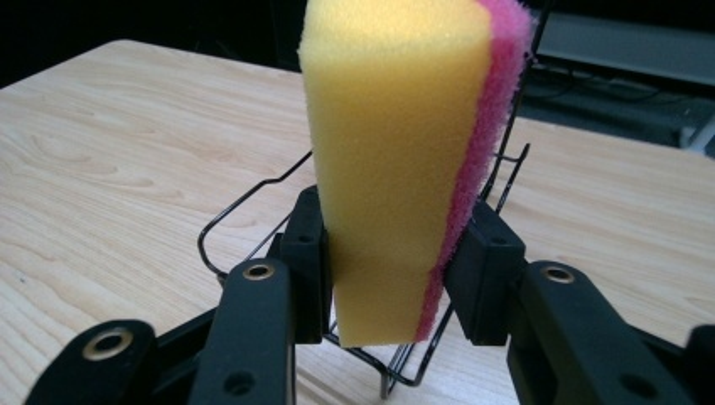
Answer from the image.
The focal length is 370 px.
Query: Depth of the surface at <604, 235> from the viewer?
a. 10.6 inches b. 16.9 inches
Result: a
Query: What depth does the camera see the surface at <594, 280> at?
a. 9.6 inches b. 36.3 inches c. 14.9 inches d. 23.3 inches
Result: a
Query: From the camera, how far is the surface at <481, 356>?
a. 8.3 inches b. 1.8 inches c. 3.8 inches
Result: a
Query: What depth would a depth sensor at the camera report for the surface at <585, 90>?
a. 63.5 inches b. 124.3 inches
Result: a
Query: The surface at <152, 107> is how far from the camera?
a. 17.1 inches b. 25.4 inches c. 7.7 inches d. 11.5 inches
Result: a
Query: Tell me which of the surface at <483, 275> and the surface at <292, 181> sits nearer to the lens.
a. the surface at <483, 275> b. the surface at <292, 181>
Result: a
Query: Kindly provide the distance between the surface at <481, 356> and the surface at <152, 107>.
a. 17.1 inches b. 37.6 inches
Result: a
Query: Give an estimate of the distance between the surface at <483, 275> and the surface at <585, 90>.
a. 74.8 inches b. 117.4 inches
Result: a
